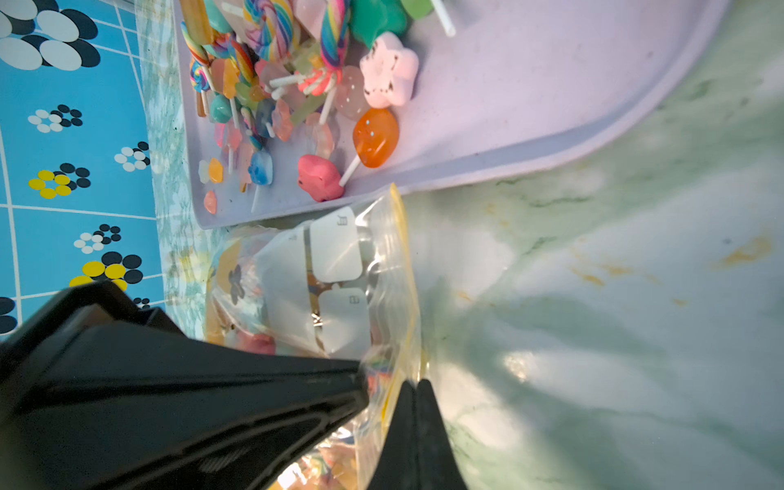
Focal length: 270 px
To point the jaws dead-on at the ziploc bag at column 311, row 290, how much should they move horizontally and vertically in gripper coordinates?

left by 3.9 centimeters and up by 2.1 centimeters

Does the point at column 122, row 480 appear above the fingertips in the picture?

no

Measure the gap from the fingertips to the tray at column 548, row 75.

10.4 centimeters

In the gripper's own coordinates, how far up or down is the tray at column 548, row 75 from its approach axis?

up by 9.2 centimeters

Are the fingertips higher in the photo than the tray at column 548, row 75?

no

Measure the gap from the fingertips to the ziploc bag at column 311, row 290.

5.3 centimeters

